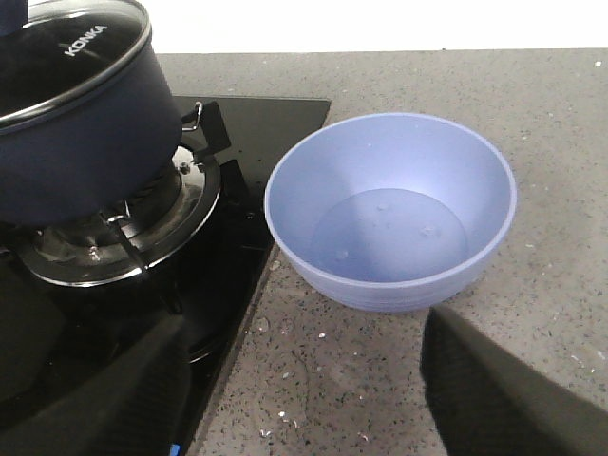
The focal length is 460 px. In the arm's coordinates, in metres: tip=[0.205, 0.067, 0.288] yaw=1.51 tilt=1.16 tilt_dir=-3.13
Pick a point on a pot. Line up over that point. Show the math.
Pot: pixel (91, 123)
Where the gripper would land: below the image
Offset right in the image ~ -0.129 m
Offset up in the image ~ 0.173 m
Image right, in the arm's axes = (cos(yaw), sin(yaw)) = (cos(1.51), sin(1.51)) = (0.061, 0.998)
Image up, in the arm's axes = (-sin(yaw), cos(yaw)) = (-0.998, 0.061)
Move = offset right * image right + offset up * image up = -0.129 * (0.061, 0.998) + 0.173 * (-0.998, 0.061) = (-0.181, -0.118) m
Goal = tip + move = (0.205, 0.067) + (-0.181, -0.118) = (0.024, -0.051) m
Length of the move = sqrt((-0.181)**2 + (-0.118)**2) = 0.216 m
Lined up already (within 0.02 m)? 0.216 >= 0.02, so no
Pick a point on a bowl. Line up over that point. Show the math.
Bowl: pixel (389, 208)
Where the gripper would land: below the image
Offset right in the image ~ 0.041 m
Offset up in the image ~ 0.190 m
Image right, in the arm's axes = (cos(yaw), sin(yaw)) = (cos(1.51), sin(1.51)) = (0.061, 0.998)
Image up, in the arm's axes = (-sin(yaw), cos(yaw)) = (-0.998, 0.061)
Move = offset right * image right + offset up * image up = 0.041 * (0.061, 0.998) + 0.190 * (-0.998, 0.061) = (-0.187, 0.053) m
Goal = tip + move = (0.205, 0.067) + (-0.187, 0.053) = (0.018, 0.120) m
Length of the move = sqrt((-0.187)**2 + 0.053**2) = 0.194 m
Lined up already (within 0.02 m)? 0.194 >= 0.02, so no
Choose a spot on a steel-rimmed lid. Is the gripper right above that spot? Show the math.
Steel-rimmed lid: pixel (74, 43)
Where the gripper would land: below the image
Offset right in the image ~ -0.136 m
Offset up in the image ~ 0.214 m
Image right, in the arm's axes = (cos(yaw), sin(yaw)) = (cos(1.51), sin(1.51)) = (0.061, 0.998)
Image up, in the arm's axes = (-sin(yaw), cos(yaw)) = (-0.998, 0.061)
Move = offset right * image right + offset up * image up = -0.136 * (0.061, 0.998) + 0.214 * (-0.998, 0.061) = (-0.222, -0.123) m
Goal = tip + move = (0.205, 0.067) + (-0.222, -0.123) = (-0.017, -0.056) m
Length of the move = sqrt((-0.222)**2 + (-0.123)**2) = 0.254 m
Lined up (within 0.02 m)? 0.254 >= 0.02, so no
